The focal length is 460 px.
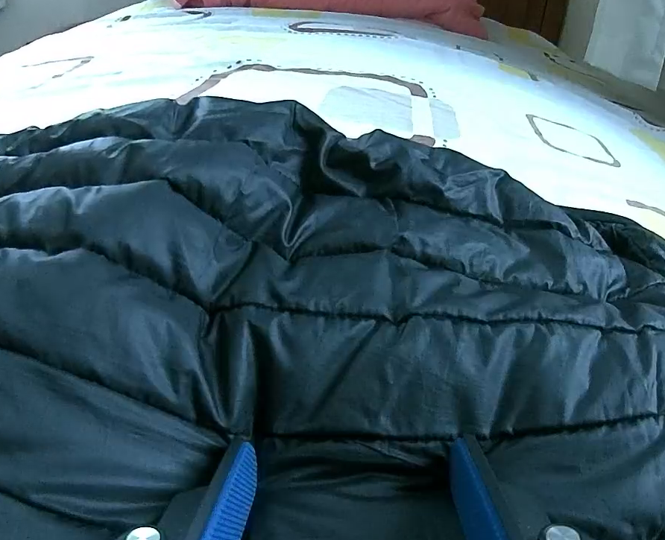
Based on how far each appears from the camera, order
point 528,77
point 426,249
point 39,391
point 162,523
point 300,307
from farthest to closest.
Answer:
point 528,77
point 426,249
point 300,307
point 39,391
point 162,523

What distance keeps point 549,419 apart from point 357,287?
6.7cm

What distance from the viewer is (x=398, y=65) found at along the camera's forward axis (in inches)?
22.93

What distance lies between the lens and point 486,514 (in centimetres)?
7.5

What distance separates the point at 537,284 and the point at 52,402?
15.5cm

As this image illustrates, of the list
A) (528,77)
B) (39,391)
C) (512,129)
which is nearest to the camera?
(39,391)

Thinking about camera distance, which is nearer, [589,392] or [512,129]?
[589,392]

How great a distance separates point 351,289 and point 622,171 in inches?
16.10

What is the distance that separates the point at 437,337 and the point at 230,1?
4.156 feet

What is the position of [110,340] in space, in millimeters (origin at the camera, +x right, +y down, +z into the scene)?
(-58, 17, 108)

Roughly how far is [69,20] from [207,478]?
2.119 m

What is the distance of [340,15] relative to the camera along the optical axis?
1001 millimetres

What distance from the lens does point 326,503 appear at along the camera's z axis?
0.101 meters

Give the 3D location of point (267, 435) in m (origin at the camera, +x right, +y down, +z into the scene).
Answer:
(-0.017, 0.042, 0.111)

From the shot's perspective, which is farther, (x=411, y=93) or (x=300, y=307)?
(x=411, y=93)

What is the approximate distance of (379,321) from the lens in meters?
0.127

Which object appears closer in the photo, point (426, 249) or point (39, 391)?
point (39, 391)

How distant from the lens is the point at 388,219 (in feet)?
0.527

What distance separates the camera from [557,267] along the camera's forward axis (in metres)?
0.158

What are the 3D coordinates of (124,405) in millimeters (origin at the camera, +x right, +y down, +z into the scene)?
(-53, 32, 103)

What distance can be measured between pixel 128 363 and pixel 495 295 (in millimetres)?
109

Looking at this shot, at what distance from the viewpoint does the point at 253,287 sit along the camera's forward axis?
0.426 ft

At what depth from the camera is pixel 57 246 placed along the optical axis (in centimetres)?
12.1
